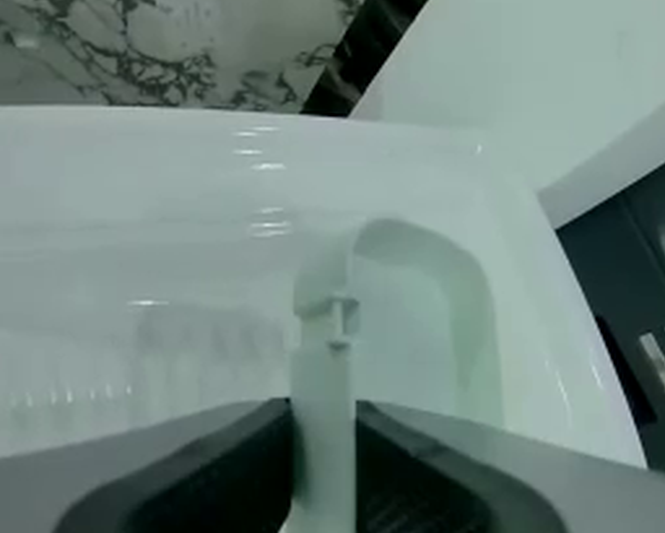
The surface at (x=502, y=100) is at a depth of 28 centimetres.
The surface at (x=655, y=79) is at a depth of 18 centimetres.
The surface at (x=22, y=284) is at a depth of 13 centimetres.
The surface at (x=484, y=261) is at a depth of 24 centimetres.
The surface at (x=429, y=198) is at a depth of 24 centimetres.
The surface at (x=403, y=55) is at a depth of 36 centimetres.
